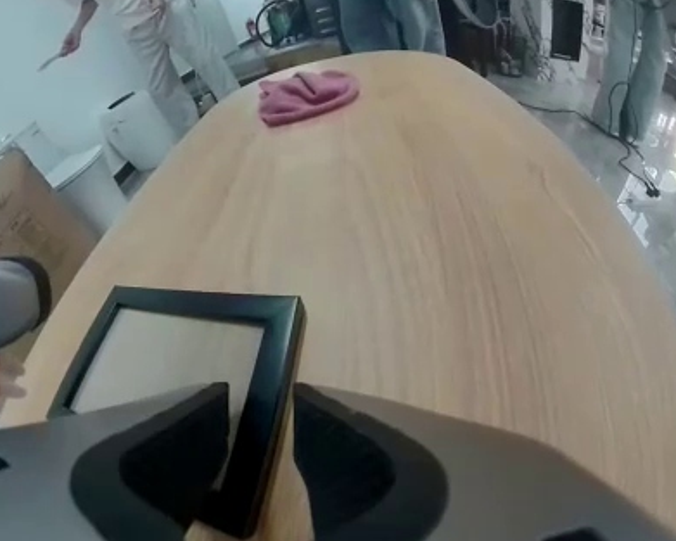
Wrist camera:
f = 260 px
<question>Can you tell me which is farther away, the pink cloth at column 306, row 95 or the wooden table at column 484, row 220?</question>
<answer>the pink cloth</answer>
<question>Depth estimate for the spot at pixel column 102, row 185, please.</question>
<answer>approximately 78.4 centimetres</answer>
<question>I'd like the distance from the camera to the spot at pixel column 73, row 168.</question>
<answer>approximately 65.8 centimetres</answer>
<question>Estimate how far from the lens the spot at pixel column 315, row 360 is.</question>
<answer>approximately 12.4 centimetres</answer>
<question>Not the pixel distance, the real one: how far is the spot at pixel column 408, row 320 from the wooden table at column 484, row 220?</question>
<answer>approximately 8.8 centimetres</answer>
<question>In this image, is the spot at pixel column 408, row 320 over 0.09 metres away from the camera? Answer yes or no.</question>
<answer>yes</answer>
